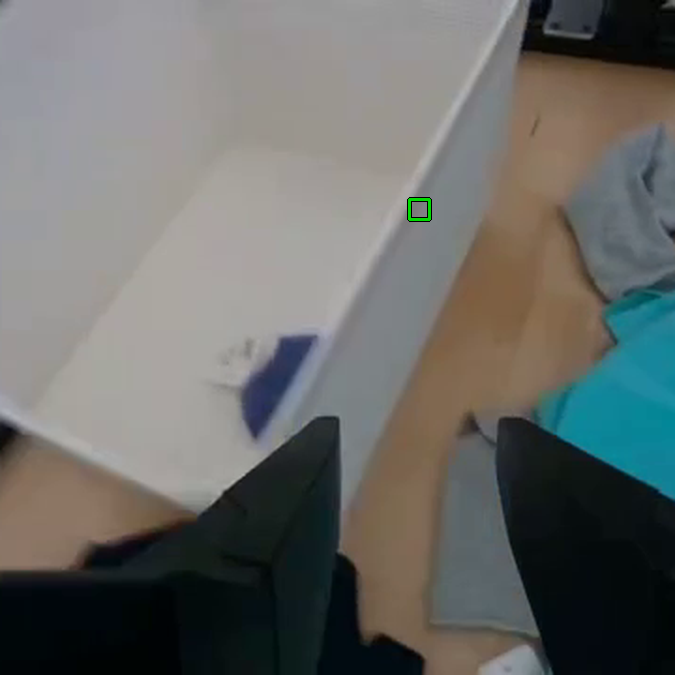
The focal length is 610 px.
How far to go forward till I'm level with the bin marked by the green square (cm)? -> Approximately 18.1 centimetres
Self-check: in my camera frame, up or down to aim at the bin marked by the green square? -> Up
